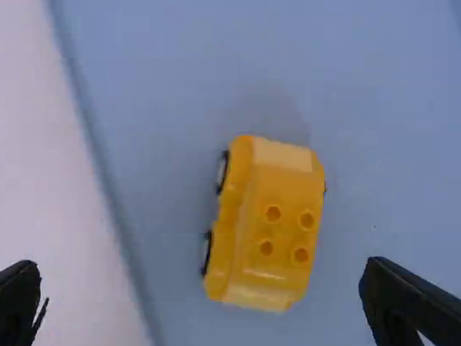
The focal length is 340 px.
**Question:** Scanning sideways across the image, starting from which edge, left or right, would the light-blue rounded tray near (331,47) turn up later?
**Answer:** Left

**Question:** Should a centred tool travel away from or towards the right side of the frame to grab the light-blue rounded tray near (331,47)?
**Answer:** Towards

